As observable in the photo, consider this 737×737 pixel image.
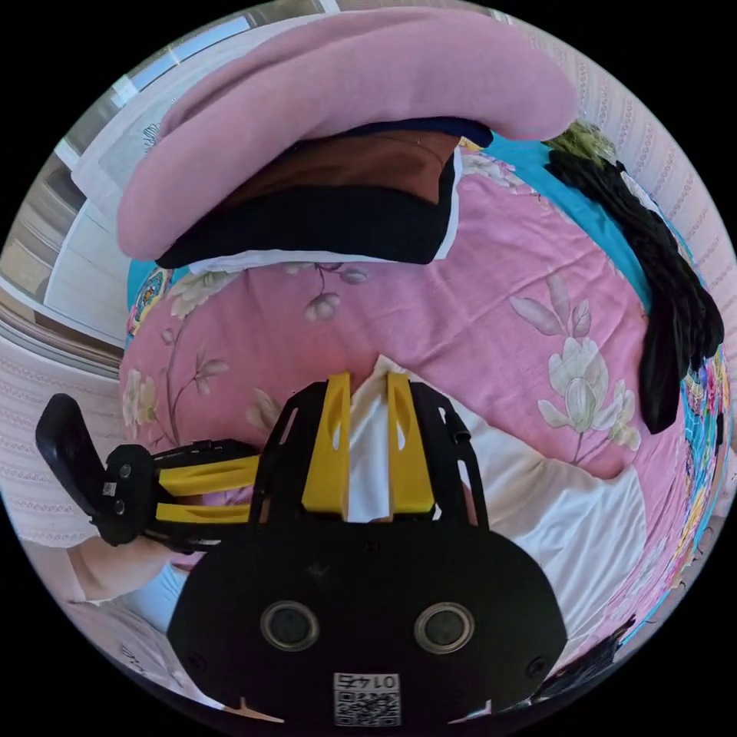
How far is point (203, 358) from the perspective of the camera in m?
0.17

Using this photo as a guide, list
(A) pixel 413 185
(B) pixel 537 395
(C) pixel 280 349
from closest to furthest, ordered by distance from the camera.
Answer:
(A) pixel 413 185
(B) pixel 537 395
(C) pixel 280 349

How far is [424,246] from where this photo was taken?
0.14 meters

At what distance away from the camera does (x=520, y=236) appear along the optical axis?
146 millimetres

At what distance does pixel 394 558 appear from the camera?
4.0 cm

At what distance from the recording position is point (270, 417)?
0.478ft

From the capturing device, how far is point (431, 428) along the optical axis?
0.269 feet

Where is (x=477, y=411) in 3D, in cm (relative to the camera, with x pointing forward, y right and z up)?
(12.6, 7.0, -2.3)

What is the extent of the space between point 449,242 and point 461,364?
0.10 m

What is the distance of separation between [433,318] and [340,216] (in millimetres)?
95

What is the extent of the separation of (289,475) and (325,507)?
0.057 ft

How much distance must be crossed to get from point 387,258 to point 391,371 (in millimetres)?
87

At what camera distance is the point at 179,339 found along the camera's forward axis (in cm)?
18.4

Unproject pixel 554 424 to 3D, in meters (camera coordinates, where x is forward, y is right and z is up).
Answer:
(0.113, 0.129, -0.034)

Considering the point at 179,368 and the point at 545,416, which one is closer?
the point at 545,416

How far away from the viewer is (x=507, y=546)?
1.57 inches

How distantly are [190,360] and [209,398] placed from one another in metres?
0.06

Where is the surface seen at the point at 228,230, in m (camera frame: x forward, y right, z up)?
(0.117, -0.103, 0.106)

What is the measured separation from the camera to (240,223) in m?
0.11

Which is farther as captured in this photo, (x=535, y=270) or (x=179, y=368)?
(x=179, y=368)

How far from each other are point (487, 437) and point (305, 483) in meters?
0.11

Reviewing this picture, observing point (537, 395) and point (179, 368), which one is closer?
point (537, 395)

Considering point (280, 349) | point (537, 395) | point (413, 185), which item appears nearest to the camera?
point (413, 185)
